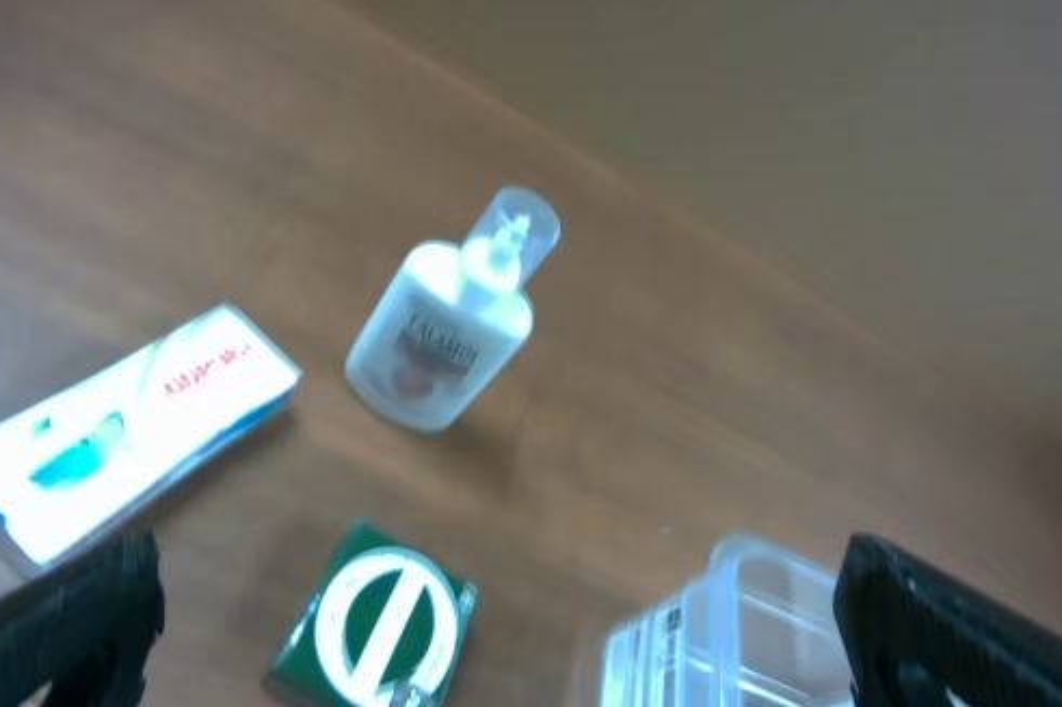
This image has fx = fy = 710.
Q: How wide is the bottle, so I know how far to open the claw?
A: 6.1 centimeters
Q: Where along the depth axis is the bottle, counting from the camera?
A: 29.9 centimeters
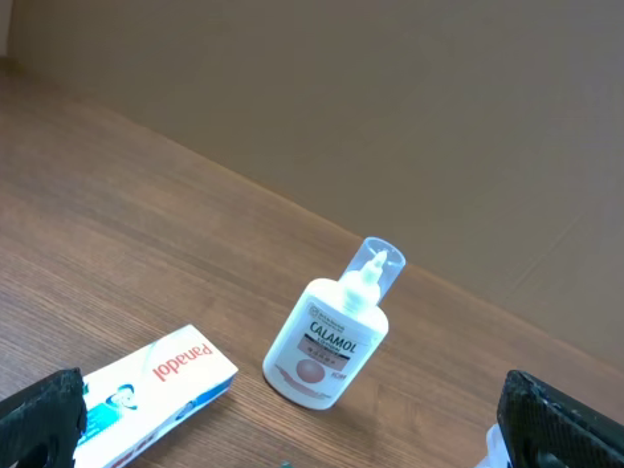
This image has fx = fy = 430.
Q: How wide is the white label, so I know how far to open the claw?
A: 5.2 centimeters
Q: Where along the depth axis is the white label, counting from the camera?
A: 29.1 centimeters
